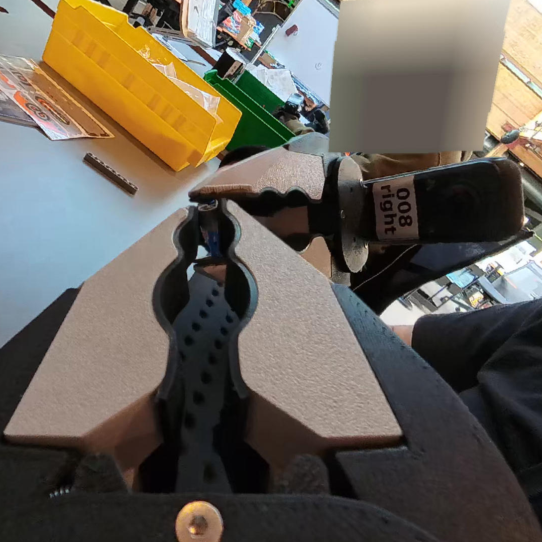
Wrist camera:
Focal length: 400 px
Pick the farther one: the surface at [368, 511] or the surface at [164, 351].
The surface at [164, 351], it's more distant.
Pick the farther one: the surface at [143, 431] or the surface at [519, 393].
The surface at [519, 393], it's more distant.
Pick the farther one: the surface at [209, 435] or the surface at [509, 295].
The surface at [509, 295], it's more distant.
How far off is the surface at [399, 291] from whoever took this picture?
126.0 cm from the camera.
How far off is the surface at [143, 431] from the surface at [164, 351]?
1.5 cm
